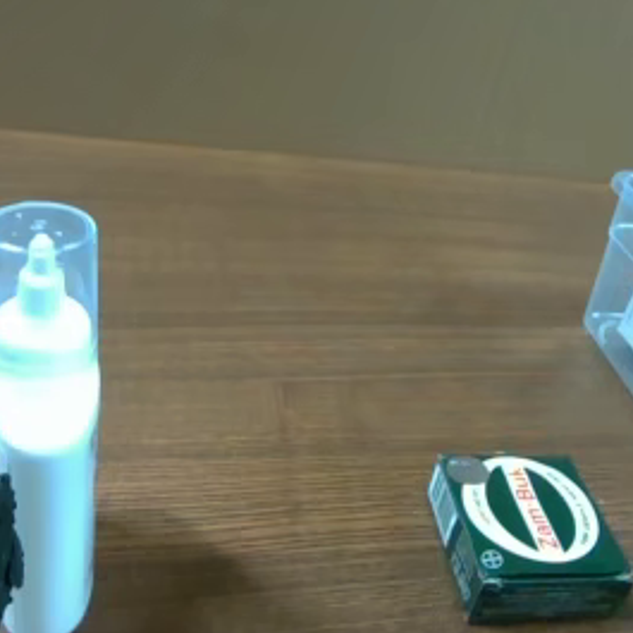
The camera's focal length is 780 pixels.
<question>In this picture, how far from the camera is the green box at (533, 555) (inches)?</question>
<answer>Depth: 11.3 in.</answer>
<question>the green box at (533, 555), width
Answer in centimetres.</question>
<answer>About 6.5 cm across.</answer>
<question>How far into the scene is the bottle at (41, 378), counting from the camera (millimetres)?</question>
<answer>Roughly 199 mm.</answer>
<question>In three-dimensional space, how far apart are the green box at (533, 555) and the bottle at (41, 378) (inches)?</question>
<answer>Around 7.3 in.</answer>
